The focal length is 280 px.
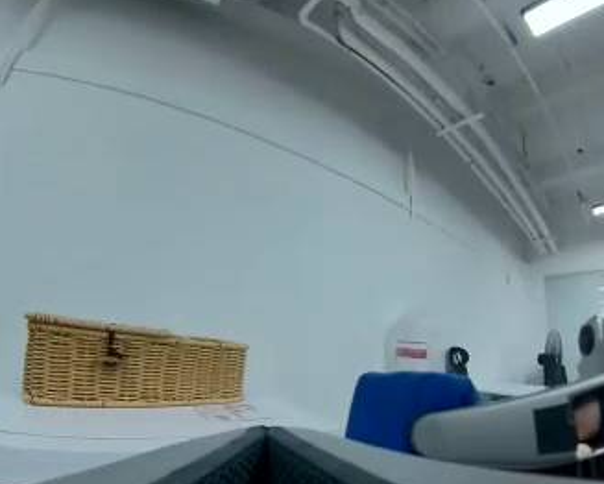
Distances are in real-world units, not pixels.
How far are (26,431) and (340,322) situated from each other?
4.986 feet

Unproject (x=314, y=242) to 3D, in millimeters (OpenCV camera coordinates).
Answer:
(74, 4, 1596)

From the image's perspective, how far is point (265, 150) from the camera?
158.0 cm

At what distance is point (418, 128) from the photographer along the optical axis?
285.1 centimetres

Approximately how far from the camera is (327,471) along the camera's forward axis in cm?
6.4

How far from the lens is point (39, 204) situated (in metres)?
0.84

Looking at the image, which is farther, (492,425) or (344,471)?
(492,425)

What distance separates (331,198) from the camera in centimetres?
178.0

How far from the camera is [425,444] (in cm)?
11.0

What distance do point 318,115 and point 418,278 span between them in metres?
1.42

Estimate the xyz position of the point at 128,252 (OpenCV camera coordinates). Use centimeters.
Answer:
(-69.8, 2.3, 100.3)

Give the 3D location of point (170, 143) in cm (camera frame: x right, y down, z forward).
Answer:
(-61.8, -49.8, 125.5)

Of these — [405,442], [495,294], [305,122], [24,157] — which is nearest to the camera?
[405,442]

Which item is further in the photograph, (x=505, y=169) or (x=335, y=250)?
(x=505, y=169)

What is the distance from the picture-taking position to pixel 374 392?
15.1 centimetres

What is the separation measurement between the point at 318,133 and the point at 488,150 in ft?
5.95

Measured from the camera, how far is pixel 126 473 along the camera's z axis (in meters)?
0.05

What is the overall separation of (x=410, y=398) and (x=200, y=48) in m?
2.02

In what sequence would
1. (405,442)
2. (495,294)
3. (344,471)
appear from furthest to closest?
(495,294)
(405,442)
(344,471)

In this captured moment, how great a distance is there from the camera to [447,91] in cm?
195.8

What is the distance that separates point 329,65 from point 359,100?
1.244 feet

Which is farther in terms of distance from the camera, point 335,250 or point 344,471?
point 335,250

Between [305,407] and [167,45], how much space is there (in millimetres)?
2191
